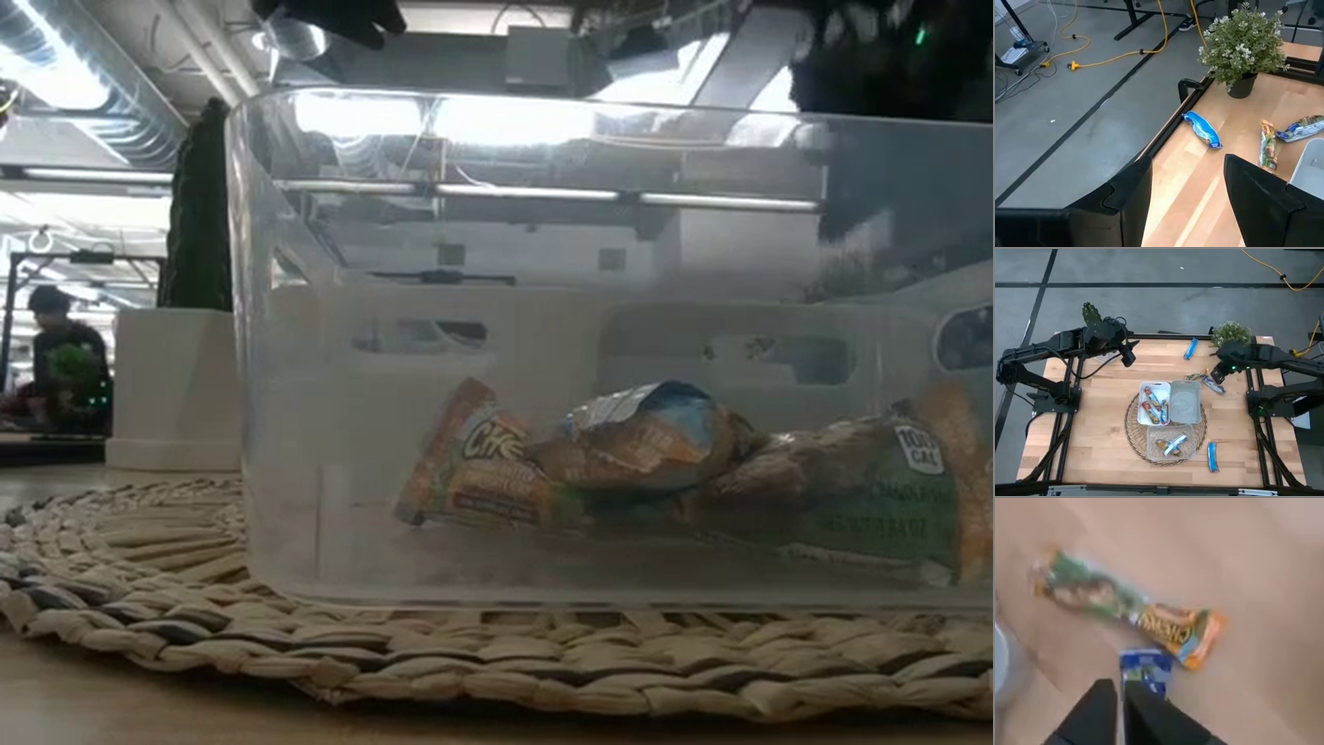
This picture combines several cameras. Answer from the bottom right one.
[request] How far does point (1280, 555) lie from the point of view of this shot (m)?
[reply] About 0.30 m.
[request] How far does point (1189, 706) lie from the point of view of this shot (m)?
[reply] About 0.28 m.
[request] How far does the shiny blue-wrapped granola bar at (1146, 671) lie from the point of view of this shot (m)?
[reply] About 0.28 m.
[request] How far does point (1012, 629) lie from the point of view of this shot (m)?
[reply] About 0.28 m.
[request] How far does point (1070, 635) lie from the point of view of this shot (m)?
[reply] About 0.29 m.
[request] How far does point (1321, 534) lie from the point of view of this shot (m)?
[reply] About 0.31 m.
